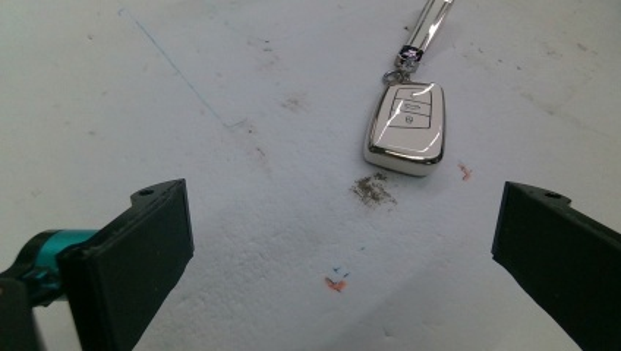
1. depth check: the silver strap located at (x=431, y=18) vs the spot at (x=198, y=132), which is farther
the silver strap located at (x=431, y=18)
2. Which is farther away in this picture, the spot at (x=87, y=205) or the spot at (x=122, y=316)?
the spot at (x=87, y=205)
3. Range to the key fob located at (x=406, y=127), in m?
around 0.171 metres
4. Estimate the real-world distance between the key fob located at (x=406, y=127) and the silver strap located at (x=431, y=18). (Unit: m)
around 0.116 metres
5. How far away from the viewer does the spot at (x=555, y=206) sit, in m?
around 0.077 metres
